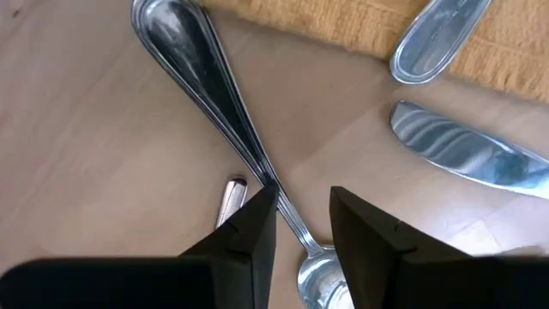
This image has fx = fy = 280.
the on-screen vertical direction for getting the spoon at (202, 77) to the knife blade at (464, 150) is down
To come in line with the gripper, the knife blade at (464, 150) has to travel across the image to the left.
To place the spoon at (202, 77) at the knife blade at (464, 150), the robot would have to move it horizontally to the right in the image.
